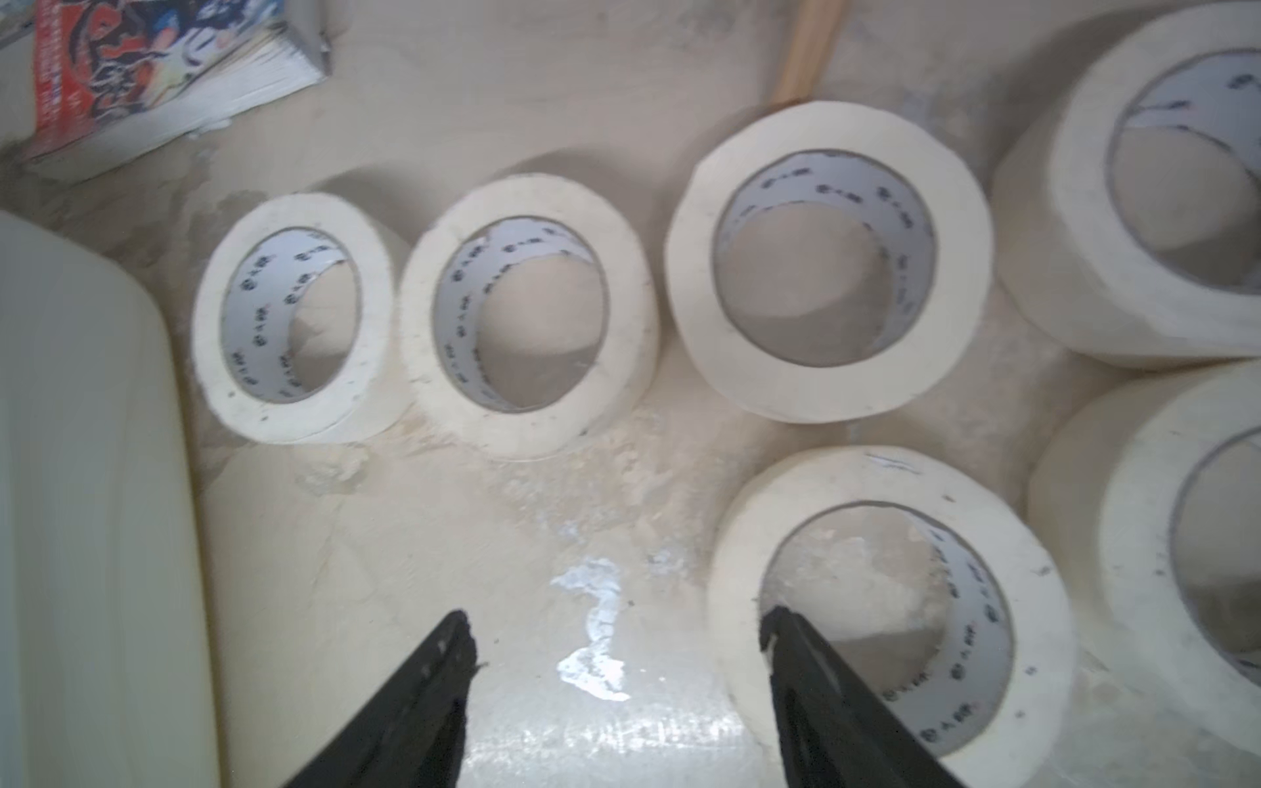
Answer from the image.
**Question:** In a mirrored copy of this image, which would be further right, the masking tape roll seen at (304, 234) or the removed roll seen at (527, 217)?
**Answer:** The masking tape roll.

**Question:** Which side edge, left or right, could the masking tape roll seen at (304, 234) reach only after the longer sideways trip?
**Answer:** Right.

